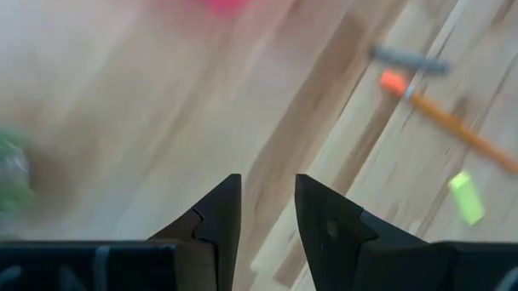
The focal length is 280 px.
(1) Is the yellow eraser to the right of the tool center point of the end effector? (Y/N)
Solution: Y
(2) Would moving the gripper ahead by 23 cm carry its fingertips past the yellow eraser? (Y/N)
Solution: Y
